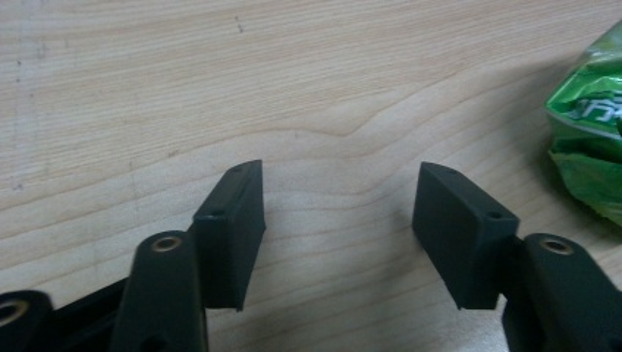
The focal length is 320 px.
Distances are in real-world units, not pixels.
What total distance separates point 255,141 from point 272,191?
0.073 ft

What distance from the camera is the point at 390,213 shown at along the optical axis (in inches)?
4.35

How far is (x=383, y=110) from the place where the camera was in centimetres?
13.0

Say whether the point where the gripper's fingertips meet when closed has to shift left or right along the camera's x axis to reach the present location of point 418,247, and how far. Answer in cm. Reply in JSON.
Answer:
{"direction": "right", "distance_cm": 2.6}

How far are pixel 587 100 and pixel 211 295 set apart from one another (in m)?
0.115

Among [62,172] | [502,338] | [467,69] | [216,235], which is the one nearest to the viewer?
[216,235]

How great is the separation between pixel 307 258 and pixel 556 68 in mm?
138

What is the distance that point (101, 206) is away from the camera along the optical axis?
112 millimetres

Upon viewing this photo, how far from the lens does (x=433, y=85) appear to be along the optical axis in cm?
13.5

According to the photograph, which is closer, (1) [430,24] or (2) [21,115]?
(2) [21,115]

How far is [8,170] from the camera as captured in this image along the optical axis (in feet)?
0.386

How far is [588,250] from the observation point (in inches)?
4.15

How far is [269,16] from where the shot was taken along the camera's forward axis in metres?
0.154

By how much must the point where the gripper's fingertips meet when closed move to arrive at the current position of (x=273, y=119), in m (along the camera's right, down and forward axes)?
(-0.025, -0.030, 0.014)

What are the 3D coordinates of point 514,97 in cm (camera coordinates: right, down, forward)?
(8.5, -3.3, 13.3)

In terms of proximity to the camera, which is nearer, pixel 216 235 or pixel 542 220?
pixel 216 235

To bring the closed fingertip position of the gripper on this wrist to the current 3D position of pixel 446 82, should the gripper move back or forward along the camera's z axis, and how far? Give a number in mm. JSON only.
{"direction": "forward", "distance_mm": 23}

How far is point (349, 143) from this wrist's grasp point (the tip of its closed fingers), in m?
0.023

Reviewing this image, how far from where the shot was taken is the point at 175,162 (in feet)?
0.392

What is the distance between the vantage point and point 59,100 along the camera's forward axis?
13.2cm

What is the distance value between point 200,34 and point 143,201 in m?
0.084

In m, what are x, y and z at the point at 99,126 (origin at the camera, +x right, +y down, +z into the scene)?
(-0.085, -0.020, 0.126)

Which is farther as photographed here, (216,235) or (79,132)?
(79,132)

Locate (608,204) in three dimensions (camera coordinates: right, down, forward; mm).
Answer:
(88, 8, 94)

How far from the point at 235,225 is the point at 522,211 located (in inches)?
3.93

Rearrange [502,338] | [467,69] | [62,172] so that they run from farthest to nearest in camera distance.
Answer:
[467,69] > [62,172] > [502,338]

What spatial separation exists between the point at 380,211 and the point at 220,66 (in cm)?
9.3
